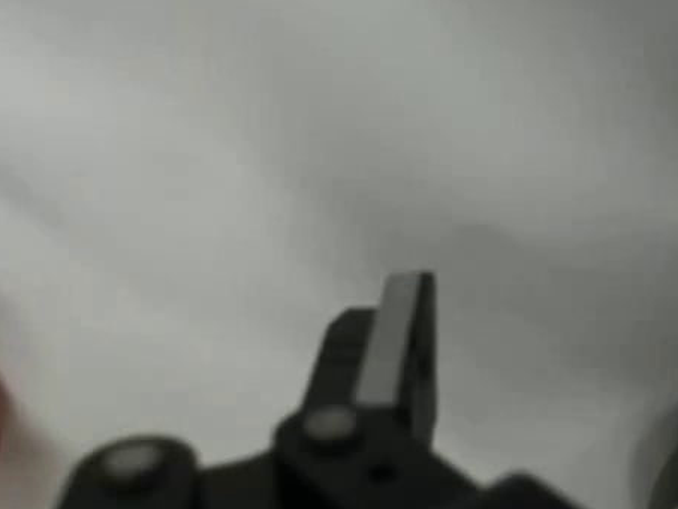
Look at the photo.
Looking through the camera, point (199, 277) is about 19.8 centimetres away.
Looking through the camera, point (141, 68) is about 16.3 centimetres away.
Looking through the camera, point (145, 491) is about 10.9 centimetres away.
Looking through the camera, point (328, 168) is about 17.1 centimetres away.
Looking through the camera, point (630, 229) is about 16.8 centimetres away.
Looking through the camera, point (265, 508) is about 11.5 centimetres away.
